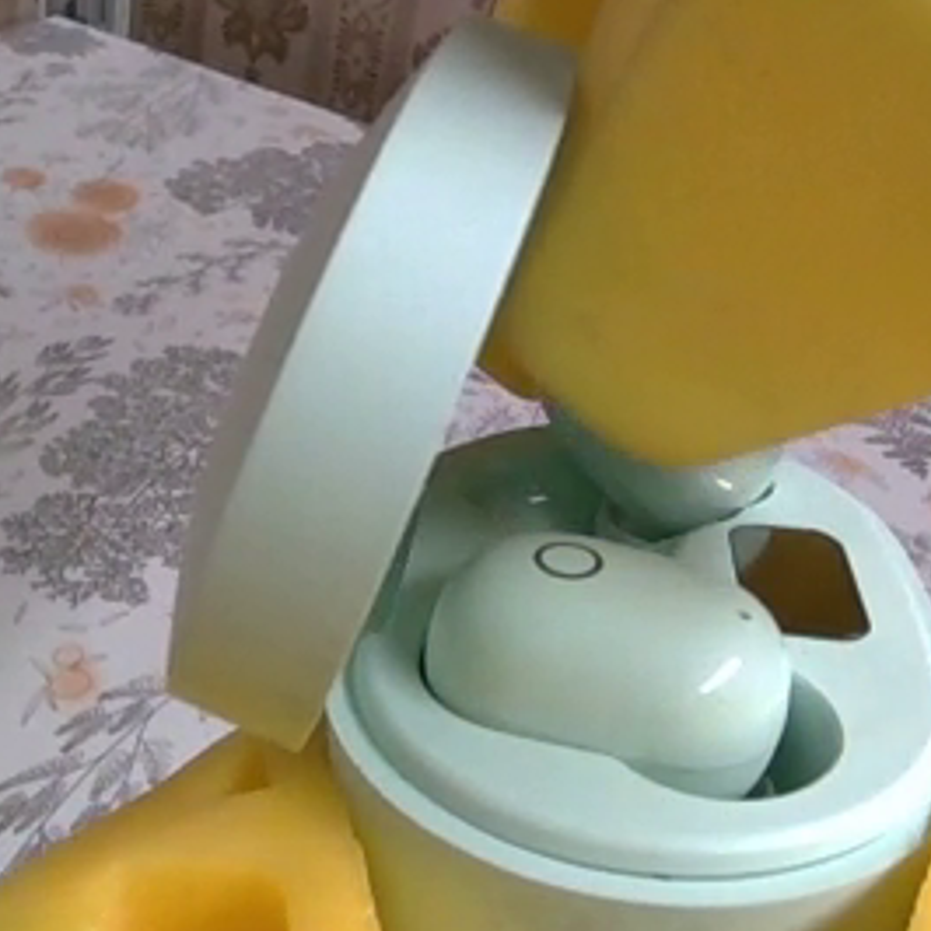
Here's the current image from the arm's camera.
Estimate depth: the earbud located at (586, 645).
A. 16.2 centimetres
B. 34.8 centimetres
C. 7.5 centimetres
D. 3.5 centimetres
C. 7.5 centimetres
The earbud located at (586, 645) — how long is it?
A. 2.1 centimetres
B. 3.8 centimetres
A. 2.1 centimetres
